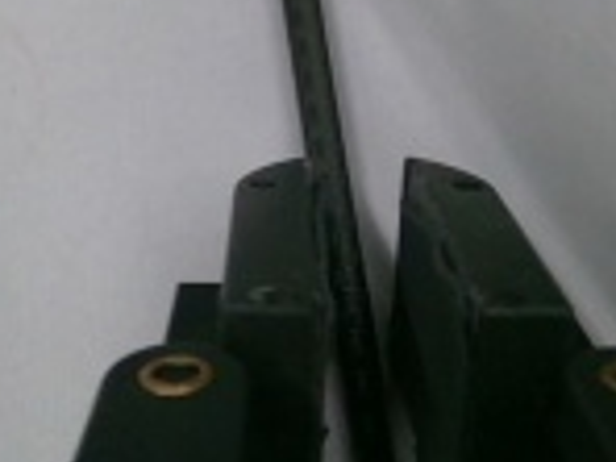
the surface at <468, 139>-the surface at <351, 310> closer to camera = the surface at <351, 310>
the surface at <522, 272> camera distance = 7.6cm
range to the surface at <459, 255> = 7.9cm
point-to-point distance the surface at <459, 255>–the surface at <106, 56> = 6.4cm
